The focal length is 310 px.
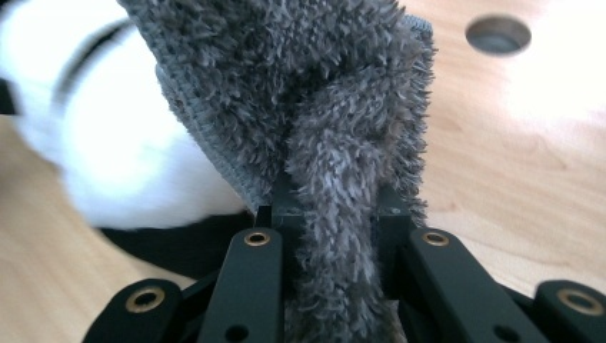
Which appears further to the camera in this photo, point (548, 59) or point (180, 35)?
point (548, 59)

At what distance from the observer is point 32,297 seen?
0.22 meters

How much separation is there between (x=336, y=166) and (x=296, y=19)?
4.0cm

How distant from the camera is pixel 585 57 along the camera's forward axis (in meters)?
0.24

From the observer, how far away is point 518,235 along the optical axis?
0.615 ft

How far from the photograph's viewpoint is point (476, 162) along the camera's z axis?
0.21m

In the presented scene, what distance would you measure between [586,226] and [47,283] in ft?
1.18

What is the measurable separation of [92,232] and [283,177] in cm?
22.0

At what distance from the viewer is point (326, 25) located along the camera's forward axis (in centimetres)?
8.2

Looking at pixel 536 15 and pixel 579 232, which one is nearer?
pixel 579 232

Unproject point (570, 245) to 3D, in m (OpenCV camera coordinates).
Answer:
(0.157, 0.043, 0.180)

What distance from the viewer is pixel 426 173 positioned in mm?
216

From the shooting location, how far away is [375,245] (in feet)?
0.25

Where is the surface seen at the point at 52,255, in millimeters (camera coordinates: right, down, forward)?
(-191, 64, 235)

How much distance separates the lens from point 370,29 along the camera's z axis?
0.08 m

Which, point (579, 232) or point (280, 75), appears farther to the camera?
point (579, 232)

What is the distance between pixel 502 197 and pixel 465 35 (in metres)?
0.15

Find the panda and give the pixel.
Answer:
[107, 143]
